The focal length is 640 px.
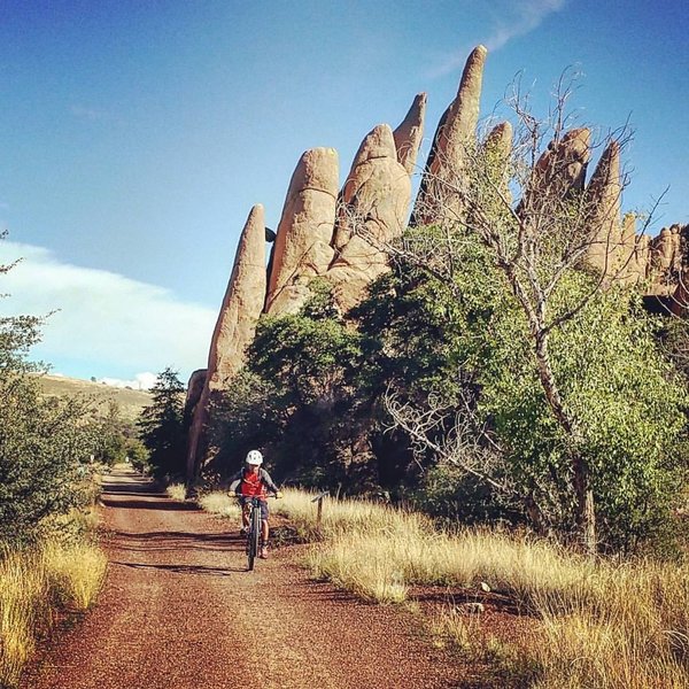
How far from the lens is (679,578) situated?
6.37 metres

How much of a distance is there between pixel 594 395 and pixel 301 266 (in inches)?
1459

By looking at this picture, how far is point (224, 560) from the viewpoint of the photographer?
11688 mm

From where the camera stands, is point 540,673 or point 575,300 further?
point 575,300

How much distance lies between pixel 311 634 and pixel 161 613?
190 cm

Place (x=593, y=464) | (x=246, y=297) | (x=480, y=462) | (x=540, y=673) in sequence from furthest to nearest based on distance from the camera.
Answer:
(x=246, y=297) > (x=480, y=462) > (x=593, y=464) > (x=540, y=673)

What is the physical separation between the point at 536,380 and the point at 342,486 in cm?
1936

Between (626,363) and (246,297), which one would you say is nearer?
(626,363)

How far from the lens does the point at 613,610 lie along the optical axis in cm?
576

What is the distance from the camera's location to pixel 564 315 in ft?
28.7

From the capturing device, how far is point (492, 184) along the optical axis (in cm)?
848

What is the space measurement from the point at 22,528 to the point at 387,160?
1672 inches

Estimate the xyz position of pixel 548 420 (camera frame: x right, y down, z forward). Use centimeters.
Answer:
(294, 110, 920)

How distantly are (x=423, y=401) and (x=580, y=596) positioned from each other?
17776mm

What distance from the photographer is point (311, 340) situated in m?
28.9

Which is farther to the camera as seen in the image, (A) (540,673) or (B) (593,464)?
(B) (593,464)

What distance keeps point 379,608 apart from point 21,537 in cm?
554

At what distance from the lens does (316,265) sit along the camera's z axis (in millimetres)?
44844

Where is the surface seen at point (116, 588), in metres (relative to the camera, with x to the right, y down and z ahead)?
(-3.06, 3.27, 8.57)

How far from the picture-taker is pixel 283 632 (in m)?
6.53

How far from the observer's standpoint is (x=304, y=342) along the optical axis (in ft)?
95.6

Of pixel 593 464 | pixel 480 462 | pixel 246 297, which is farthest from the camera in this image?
pixel 246 297

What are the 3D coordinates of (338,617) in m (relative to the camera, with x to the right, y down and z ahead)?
(-0.07, 3.07, 7.20)
